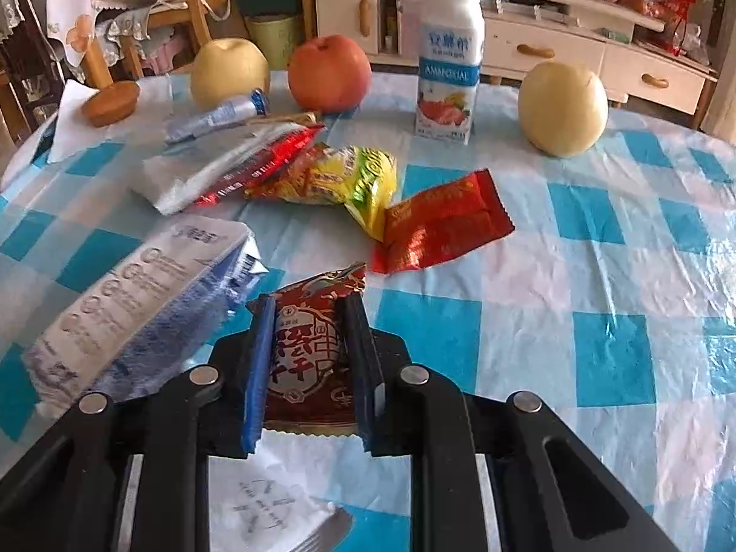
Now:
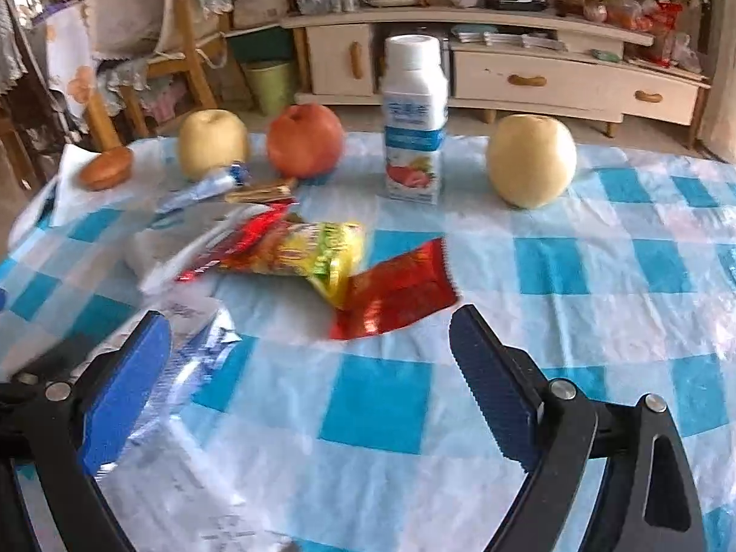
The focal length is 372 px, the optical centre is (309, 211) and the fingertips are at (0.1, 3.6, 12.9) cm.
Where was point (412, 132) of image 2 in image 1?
[451, 65]
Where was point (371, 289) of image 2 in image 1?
[413, 220]
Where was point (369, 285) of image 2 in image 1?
[410, 215]
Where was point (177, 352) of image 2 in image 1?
[199, 280]
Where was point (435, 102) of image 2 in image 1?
[477, 38]
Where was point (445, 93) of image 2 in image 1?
[482, 33]
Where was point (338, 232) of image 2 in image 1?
[376, 158]
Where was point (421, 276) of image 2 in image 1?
[469, 206]
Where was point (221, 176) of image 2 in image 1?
[240, 102]
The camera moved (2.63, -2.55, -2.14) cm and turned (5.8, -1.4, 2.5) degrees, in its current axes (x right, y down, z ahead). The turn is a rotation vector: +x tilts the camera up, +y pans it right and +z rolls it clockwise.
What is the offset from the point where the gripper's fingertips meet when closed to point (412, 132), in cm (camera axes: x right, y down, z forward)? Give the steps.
In image 1: (451, 65)
Lens distortion: too large to triangulate
Estimated depth ≈ 27.0 cm
Right of the camera ≈ 7.9 cm
Down from the camera ≈ -6.0 cm
Offset = (right, down, depth) - fingertips = (7.9, -6.0, 27.0) - (0.1, 3.6, 12.9) = (7.8, -9.6, 14.1) cm
Between the fingers? no
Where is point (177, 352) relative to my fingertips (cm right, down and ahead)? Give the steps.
In image 1: (199, 280)
Lens distortion: too large to triangulate
Estimated depth ≈ 17.8 cm
Right of the camera ≈ -7.0 cm
Down from the camera ≈ 7.5 cm
Offset = (right, down, depth) - fingertips = (-7.0, 7.5, 17.8) - (0.1, 3.6, 12.9) = (-7.1, 3.9, 4.9) cm
Between the fingers? no
